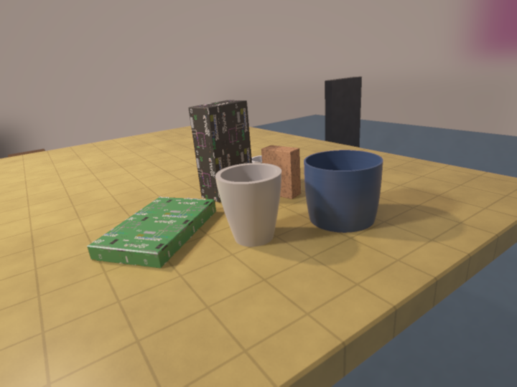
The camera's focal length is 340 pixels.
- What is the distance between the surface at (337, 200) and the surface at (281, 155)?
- 11.9 cm
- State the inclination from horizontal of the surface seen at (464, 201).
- 0°
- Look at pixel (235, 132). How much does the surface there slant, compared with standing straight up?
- 0°
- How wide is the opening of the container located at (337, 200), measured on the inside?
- 7.6 cm
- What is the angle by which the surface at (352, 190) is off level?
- 89°
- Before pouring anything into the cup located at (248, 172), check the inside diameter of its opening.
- 5.4 cm
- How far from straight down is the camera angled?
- 69°
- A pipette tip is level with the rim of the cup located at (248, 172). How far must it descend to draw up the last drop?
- 6.5 cm
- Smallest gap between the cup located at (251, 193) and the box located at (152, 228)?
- 4.1 cm
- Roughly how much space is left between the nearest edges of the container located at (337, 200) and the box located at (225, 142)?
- 11.2 cm
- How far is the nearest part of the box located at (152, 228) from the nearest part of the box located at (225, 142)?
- 2.6 cm
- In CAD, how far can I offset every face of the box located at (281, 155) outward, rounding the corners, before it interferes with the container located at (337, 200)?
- 3.9 cm
